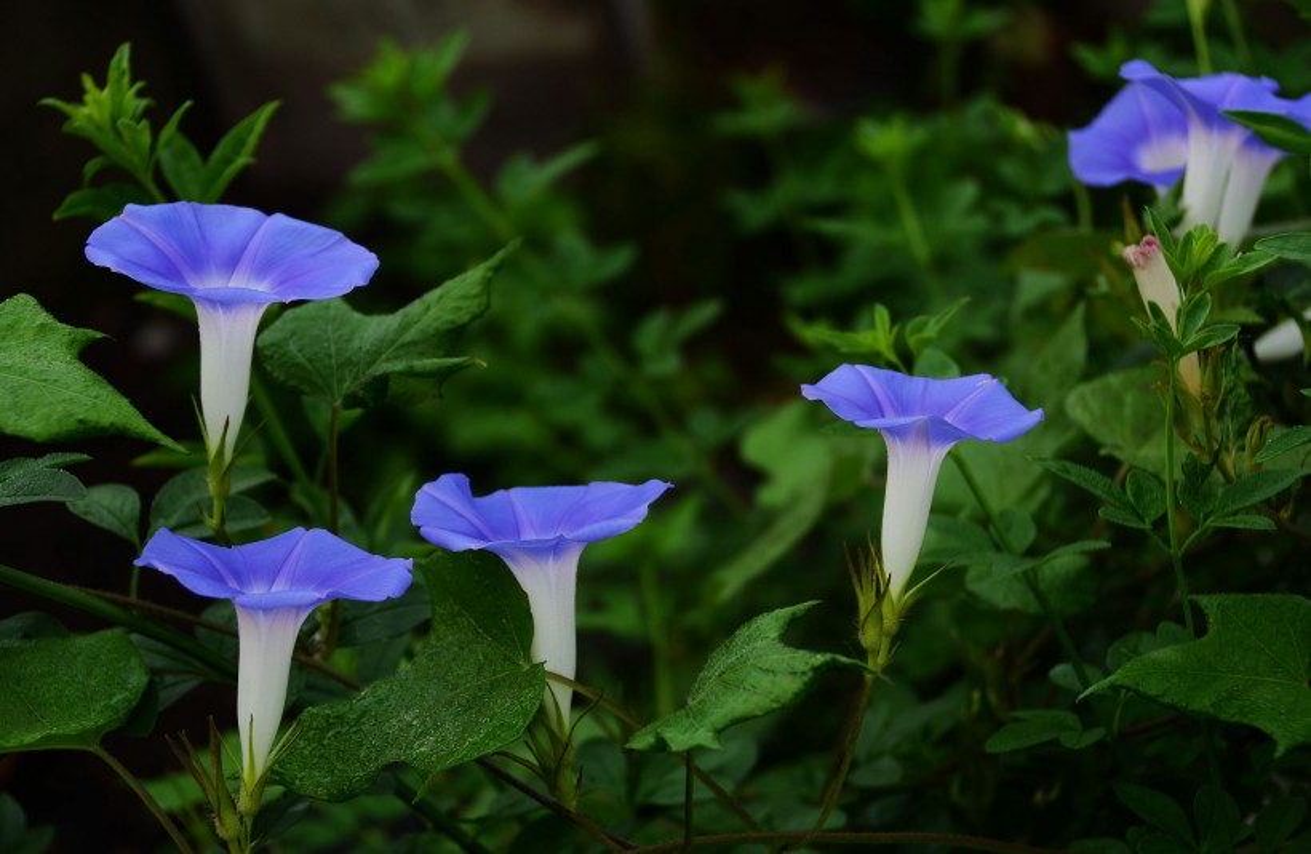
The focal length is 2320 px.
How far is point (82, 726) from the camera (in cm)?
45.9
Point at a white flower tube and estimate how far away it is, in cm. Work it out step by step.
Position in the image: (262, 682)
Edges: (248, 789), (272, 610)
Span in pixels = sqrt((272 - 248)^2 + (789 - 610)^2) = 181 px
Physical span ≈ 3.5 cm
Depth = focal length * physical span / span in pixels = 2320 * 3.5 / 181 = 44.9 cm
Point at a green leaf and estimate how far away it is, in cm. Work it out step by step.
Position in the image: (432, 690)
Edges: (310, 795), (525, 603)
Span in pixels = sqrt((525 - 310)^2 + (795 - 603)^2) = 288 px
Physical span ≈ 5.6 cm
Depth = focal length * physical span / span in pixels = 2320 * 5.6 / 288 = 45.1 cm
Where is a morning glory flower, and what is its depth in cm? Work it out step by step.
Position in the image: (227, 282)
Edges: (96, 231), (339, 295)
Span in pixels = sqrt((339 - 96)^2 + (295 - 231)^2) = 251 px
Physical span ≈ 5.2 cm
Depth = focal length * physical span / span in pixels = 2320 * 5.2 / 251 = 48.1 cm
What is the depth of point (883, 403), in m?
0.465
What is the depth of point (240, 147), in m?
0.535
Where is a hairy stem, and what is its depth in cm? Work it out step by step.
Position in the image: (1172, 501)
Edges: (1172, 360), (1191, 635)
Span in pixels = sqrt((1191 - 1172)^2 + (635 - 360)^2) = 276 px
Physical span ≈ 5.6 cm
Depth = focal length * physical span / span in pixels = 2320 * 5.6 / 276 = 47.1 cm
